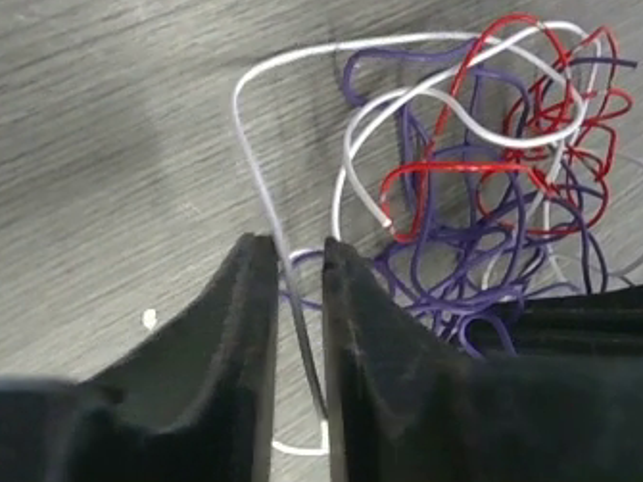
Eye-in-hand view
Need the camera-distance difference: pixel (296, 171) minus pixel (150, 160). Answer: 0.027 metres
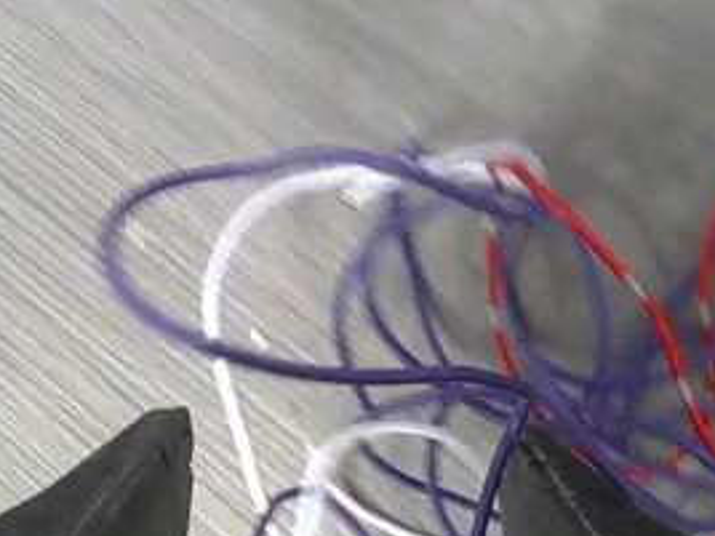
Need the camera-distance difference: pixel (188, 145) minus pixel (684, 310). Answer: 0.044 metres
